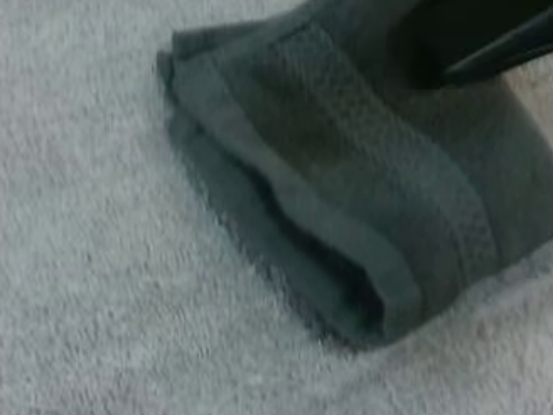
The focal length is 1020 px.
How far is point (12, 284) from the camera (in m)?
0.331
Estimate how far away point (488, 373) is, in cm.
38.8
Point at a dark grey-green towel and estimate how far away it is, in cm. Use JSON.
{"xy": [386, 194], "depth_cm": 38.0}
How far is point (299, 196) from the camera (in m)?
0.367
